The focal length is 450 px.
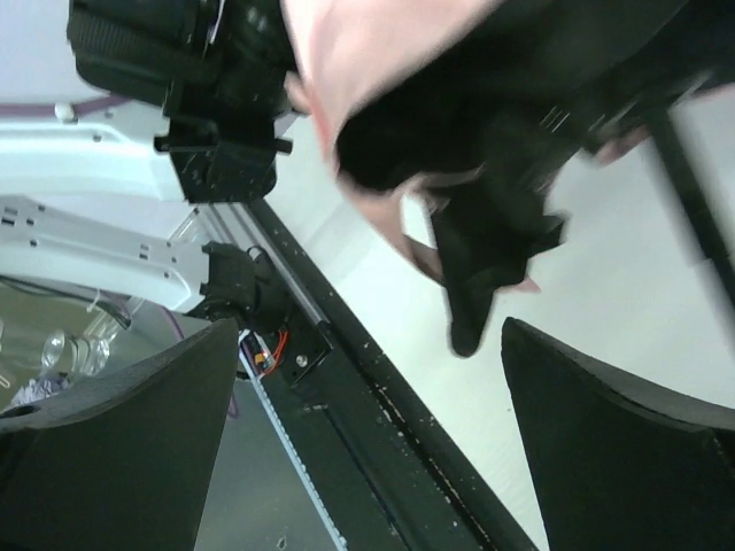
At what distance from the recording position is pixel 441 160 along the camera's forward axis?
130 mm

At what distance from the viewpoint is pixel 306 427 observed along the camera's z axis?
53.3cm

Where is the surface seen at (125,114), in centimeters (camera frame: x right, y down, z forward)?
(-15.5, -10.2, 28.4)

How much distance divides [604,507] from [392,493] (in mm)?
412

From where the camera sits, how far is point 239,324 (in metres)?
0.537

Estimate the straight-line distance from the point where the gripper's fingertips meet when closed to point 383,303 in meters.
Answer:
0.395

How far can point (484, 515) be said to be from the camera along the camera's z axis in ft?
1.346

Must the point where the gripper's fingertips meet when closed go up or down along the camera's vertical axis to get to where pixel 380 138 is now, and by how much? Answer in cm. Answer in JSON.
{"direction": "up", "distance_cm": 5.5}

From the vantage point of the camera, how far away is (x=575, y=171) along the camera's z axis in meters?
0.471

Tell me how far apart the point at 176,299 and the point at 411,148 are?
39.7 centimetres

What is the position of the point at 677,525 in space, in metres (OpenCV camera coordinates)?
(0.047, 0.038, 0.067)

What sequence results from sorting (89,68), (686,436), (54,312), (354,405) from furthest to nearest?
(54,312) → (354,405) → (89,68) → (686,436)

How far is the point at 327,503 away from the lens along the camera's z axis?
48.6 cm

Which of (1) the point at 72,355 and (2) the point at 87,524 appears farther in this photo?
(1) the point at 72,355

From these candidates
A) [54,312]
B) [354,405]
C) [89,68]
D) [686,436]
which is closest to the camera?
[686,436]

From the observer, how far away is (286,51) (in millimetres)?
234

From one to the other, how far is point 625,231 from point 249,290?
1.305 ft

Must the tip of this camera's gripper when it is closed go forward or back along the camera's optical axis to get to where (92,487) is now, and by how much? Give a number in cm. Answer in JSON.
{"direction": "back", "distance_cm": 7.8}

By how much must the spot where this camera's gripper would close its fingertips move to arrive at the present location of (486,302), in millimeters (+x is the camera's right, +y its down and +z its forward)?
(49, -6, 34)

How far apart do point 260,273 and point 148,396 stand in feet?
1.692

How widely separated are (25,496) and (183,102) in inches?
9.68

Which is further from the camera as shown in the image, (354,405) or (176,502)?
(354,405)

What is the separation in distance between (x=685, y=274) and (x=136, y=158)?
44.3 centimetres

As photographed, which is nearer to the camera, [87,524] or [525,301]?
[87,524]

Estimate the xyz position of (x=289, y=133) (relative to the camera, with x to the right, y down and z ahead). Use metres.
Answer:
(-0.134, -0.239, 0.759)

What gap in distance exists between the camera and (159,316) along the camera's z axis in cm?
76.7

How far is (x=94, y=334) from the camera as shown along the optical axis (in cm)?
81.4
